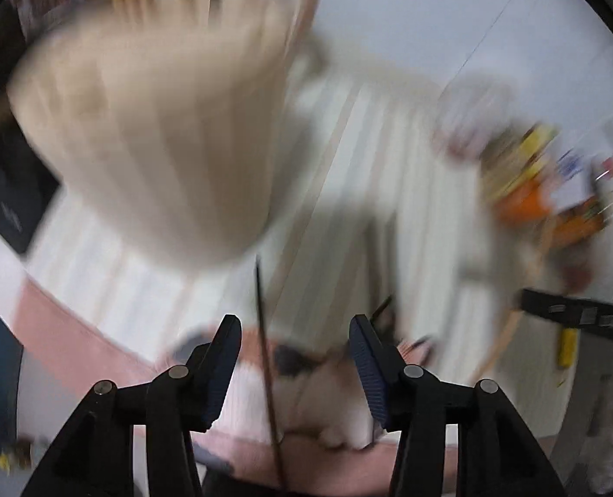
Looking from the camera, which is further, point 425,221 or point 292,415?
point 425,221

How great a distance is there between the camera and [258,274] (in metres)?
0.253

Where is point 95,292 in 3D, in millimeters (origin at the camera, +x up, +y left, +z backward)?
(-45, 216, -208)

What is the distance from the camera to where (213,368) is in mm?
76

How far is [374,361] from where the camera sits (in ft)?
0.275

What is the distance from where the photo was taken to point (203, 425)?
0.059 m

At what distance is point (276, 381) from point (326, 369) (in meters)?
0.050

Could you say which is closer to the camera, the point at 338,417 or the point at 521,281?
the point at 338,417

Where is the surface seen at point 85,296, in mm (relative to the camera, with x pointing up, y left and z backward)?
(-50, 230, -203)

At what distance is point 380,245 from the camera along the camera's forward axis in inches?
11.44

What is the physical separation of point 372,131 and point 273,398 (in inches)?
13.90

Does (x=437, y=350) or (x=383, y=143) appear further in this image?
(x=383, y=143)

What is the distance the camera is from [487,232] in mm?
340

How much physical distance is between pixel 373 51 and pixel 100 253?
1.469 ft

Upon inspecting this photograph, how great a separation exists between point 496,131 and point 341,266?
31.6 cm

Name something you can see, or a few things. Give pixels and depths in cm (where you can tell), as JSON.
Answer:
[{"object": "beige ribbed holder", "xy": [152, 138]}, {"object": "dark chopstick", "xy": [265, 355], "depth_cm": 23.1}]

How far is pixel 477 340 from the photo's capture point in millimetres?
283

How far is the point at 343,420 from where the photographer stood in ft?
0.734
